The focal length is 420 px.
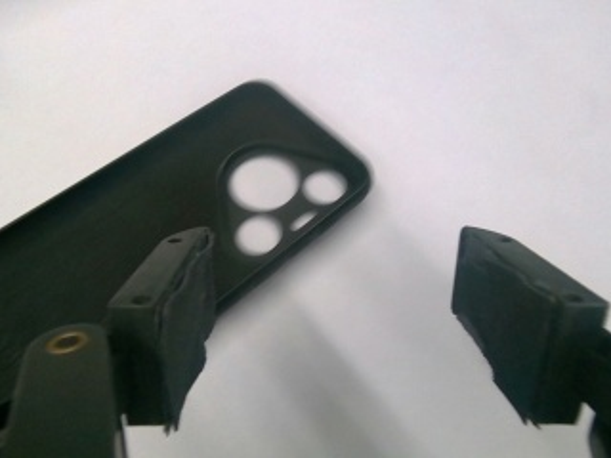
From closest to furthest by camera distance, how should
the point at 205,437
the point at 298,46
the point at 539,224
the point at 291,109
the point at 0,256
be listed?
the point at 205,437 → the point at 0,256 → the point at 539,224 → the point at 291,109 → the point at 298,46

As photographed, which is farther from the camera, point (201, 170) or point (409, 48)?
point (409, 48)

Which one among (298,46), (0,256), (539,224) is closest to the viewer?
(0,256)

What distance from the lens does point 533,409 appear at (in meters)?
0.07

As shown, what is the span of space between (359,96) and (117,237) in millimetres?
129

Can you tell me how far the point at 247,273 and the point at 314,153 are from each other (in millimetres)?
63

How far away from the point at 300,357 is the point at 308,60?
150mm

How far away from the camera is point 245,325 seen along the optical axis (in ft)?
0.48

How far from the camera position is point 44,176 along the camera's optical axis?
0.565 ft

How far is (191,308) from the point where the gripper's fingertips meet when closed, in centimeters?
4.3

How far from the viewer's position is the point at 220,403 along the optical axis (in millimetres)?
135

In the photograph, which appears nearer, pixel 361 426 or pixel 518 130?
pixel 361 426

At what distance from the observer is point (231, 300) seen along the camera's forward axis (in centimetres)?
15.0

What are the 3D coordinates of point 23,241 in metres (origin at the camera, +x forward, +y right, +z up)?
(0.155, -0.108, -0.005)

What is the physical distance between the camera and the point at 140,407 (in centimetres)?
6.9

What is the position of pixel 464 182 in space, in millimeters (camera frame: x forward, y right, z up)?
(182, 69, 20)

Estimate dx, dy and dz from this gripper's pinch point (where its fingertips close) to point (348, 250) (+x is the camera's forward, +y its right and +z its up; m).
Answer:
(0.051, 0.010, -0.002)

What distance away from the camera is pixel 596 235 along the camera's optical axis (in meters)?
0.17

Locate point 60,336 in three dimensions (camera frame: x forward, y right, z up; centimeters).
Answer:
(6.7, -4.0, -1.8)

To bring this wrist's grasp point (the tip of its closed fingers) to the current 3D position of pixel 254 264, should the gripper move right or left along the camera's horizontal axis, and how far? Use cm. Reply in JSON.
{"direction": "left", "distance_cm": 2.6}

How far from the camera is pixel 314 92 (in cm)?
20.3

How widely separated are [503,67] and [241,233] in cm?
16.5

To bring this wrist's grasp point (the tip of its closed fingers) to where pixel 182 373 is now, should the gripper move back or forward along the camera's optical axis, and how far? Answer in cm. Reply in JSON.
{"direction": "back", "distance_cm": 3.6}

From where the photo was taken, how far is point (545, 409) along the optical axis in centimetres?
7.4

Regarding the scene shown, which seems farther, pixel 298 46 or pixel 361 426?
pixel 298 46

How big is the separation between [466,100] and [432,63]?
2.9cm
